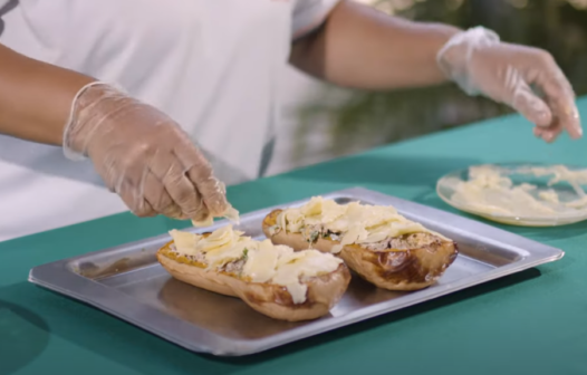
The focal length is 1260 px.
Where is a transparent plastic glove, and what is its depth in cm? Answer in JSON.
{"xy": [142, 155], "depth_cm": 116.3}
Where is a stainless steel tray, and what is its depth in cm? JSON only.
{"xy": [252, 330], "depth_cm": 108.1}
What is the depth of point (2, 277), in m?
1.23
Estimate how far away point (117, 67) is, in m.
1.58
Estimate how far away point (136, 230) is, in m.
1.37
